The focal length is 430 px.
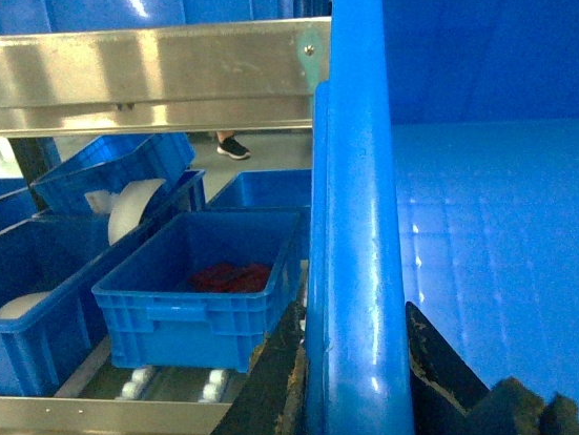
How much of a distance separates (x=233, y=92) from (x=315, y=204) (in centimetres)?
34.0

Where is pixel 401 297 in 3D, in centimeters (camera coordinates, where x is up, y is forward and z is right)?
(-1.6, 8.2, 2.2)

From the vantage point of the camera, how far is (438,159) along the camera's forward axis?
28.4 centimetres

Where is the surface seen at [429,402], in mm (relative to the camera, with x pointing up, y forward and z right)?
(-32, 71, 24)

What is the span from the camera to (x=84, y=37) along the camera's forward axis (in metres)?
0.414

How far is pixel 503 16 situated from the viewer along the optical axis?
228 millimetres

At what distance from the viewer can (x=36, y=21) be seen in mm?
451

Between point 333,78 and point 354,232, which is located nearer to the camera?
point 354,232

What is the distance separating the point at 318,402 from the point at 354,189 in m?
0.045

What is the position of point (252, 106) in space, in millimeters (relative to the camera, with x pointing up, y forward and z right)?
(108, 417, -35)

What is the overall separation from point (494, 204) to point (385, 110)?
0.608 ft

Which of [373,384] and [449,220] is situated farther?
[449,220]

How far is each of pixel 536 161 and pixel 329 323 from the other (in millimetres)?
254

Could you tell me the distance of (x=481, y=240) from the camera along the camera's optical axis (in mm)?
249

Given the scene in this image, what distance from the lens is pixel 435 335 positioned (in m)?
0.078

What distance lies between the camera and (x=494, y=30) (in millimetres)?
238

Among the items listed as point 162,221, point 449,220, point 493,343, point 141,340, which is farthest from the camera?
point 162,221

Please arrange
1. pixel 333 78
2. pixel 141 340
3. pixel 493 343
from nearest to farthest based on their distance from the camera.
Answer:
pixel 333 78 < pixel 493 343 < pixel 141 340

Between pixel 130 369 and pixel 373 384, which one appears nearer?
pixel 373 384

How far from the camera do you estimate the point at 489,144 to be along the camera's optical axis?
285 millimetres

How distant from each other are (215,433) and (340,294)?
33mm

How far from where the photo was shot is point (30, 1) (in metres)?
0.445

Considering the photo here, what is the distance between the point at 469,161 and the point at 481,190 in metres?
0.027
